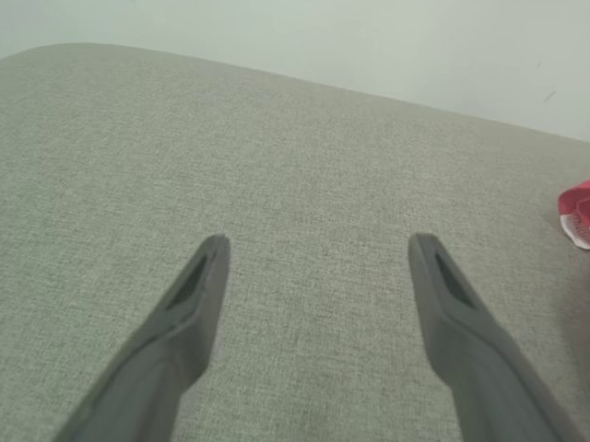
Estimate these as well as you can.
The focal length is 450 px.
Question: distance camera the point at (82, 166)
I need it in inches. Answer in a sentence.
Answer: The depth is 10.7 in.

Question: what is distance of the point at (55, 78) to the camera
I need it in inches. Answer in a sentence.
Answer: It's about 14.8 in away.

Question: Given 20 in, is the point at (318, 169) nearer the camera than that? Reply YES or NO.
Answer: YES

Question: Checking: how far is the point at (55, 78) from the point at (517, 381)? I need it in inches. Answer in a sentence.
Answer: It's about 16.2 in.

Question: Which is more close to camera, the point at (41, 392) or the point at (352, 323)? Answer in a sentence.
Answer: The point at (41, 392) is in front.

Question: Guess how far the point at (517, 381) is from the lens. I need it in inches. Answer in a sentence.
Answer: The camera is 2.6 in from the point at (517, 381).

